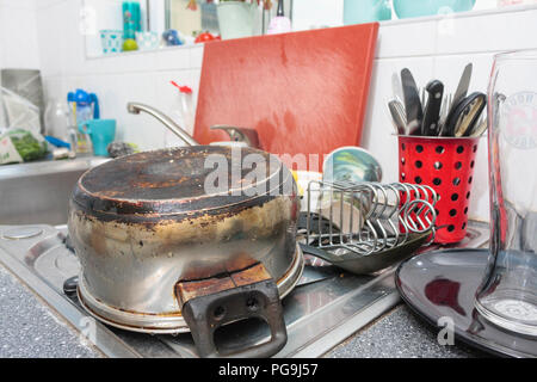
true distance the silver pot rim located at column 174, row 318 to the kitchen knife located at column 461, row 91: 47.3 cm.
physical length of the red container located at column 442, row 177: 14.9 cm.
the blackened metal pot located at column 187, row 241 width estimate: 21.9 cm.
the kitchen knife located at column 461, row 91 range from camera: 70.7 cm.
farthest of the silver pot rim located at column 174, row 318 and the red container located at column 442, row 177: The red container.
